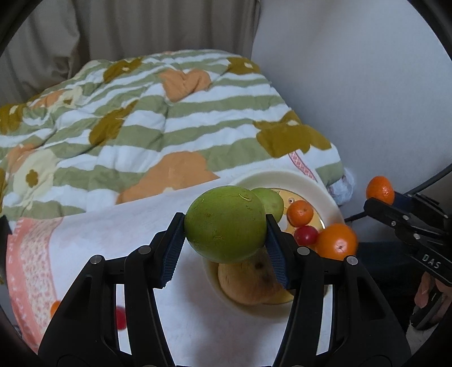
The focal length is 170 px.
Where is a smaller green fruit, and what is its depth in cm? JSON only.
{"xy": [270, 199], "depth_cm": 18.7}
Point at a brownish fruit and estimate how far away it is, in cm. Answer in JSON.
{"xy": [251, 282], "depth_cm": 12.7}
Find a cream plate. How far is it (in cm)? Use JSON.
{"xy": [282, 176], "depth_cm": 23.6}
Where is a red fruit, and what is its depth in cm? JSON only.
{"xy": [306, 235], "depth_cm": 19.5}
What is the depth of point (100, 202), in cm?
33.7
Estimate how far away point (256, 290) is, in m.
0.123
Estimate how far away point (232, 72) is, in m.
0.739
